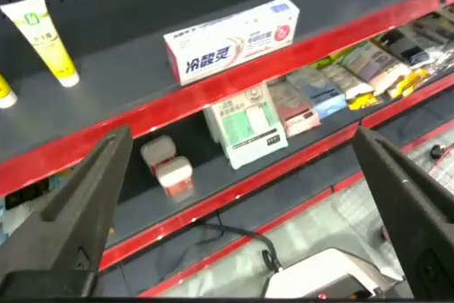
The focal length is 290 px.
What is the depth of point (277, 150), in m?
0.826
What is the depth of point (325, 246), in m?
1.173
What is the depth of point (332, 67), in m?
0.976
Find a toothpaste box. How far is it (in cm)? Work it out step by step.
Pixel: (233, 40)
Edges: (228, 16), (243, 63)
Span in pixels = sqrt((243 - 228)^2 + (63 - 16)^2) = 49 px
Real span ≈ 6.7 cm
Depth = focal length * real span / span in pixels = 290 * 6.7 / 49 = 39.7 cm
